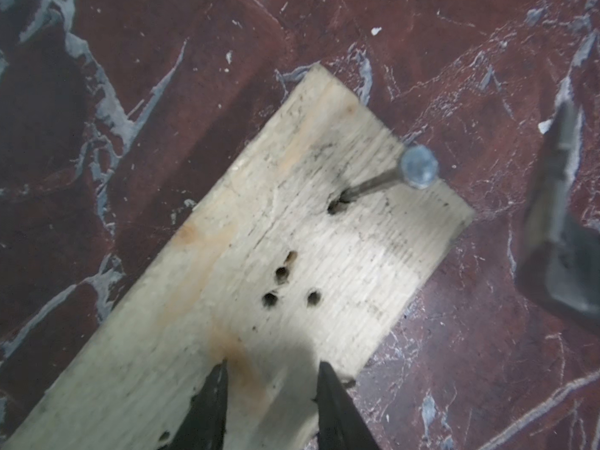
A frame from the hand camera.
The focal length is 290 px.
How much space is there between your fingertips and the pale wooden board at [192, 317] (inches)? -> 1.3
